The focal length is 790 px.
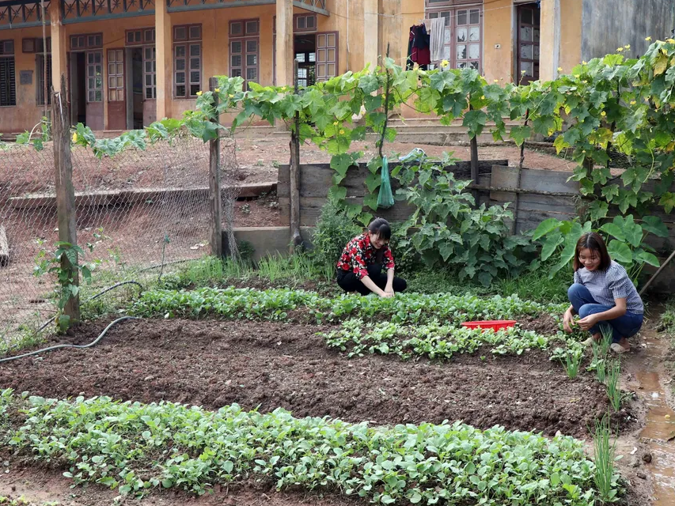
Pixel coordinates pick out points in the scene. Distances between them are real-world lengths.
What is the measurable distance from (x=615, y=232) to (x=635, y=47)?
13.0 meters

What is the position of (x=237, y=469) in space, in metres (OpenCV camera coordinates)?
(-0.51, 1.11, 4.09)

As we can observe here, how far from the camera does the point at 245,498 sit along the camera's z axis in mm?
3940

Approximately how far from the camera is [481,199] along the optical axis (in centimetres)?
949

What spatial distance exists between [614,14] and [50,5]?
12914 mm

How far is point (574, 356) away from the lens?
19.2ft

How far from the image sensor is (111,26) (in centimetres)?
2042

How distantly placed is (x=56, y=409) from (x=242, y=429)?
4.05 ft

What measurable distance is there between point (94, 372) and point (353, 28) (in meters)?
13.4

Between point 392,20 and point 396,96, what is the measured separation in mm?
7849

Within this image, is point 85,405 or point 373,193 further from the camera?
point 373,193

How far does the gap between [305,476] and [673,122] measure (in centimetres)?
627

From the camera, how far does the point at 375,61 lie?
13.6 metres

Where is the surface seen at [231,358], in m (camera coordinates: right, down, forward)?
(-0.84, 0.84, 6.34)

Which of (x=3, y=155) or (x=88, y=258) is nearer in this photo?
(x=3, y=155)

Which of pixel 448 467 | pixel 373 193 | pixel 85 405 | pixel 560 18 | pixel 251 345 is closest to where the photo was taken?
pixel 448 467

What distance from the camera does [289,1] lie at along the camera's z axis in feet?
52.3

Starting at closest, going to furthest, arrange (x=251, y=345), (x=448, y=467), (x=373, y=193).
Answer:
1. (x=448, y=467)
2. (x=251, y=345)
3. (x=373, y=193)

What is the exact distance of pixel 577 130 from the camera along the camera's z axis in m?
8.75

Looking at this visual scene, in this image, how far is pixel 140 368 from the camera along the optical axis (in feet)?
19.9

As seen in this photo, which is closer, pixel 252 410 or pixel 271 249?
pixel 252 410

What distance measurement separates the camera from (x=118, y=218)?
11.6 m

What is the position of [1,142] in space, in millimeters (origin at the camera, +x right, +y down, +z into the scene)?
(-2788, -916, 6756)
